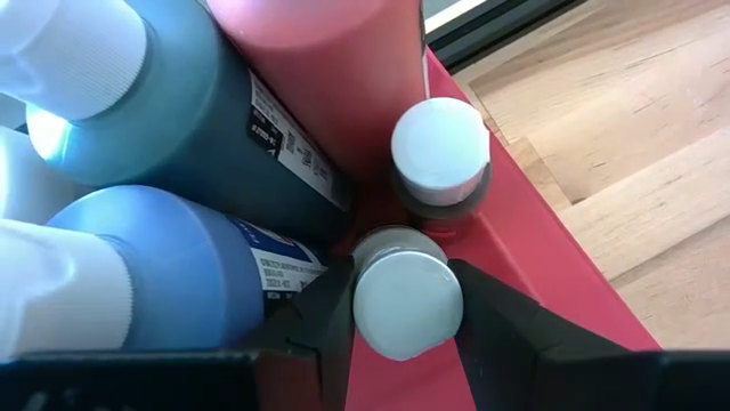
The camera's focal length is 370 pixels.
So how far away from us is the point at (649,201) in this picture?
It's about 17.9cm away.
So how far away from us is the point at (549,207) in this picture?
It's about 18.5cm away.
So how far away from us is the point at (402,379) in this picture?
It's about 18.1cm away.
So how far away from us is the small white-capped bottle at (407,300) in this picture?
It's about 9.0cm away.
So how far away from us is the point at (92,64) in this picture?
It's about 6.5cm away.
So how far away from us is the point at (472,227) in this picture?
It's about 18.9cm away.
